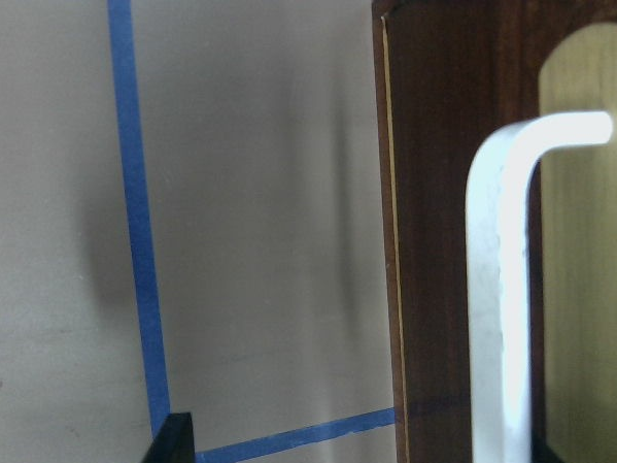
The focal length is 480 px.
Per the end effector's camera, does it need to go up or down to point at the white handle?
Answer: up
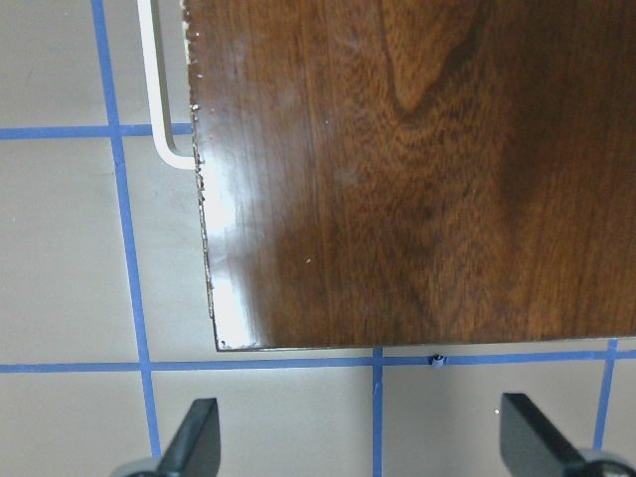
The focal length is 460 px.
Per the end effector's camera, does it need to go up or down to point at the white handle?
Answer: up
